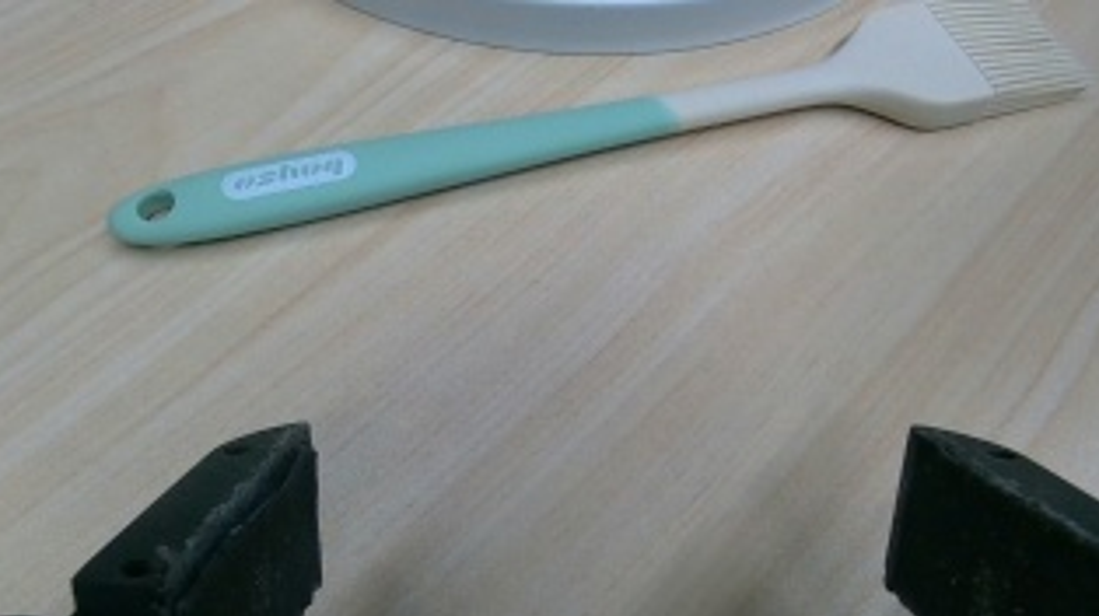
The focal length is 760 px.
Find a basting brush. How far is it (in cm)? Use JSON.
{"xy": [586, 134], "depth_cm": 14.9}
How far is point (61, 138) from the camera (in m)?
0.15
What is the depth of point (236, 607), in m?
0.07
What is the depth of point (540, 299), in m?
0.14
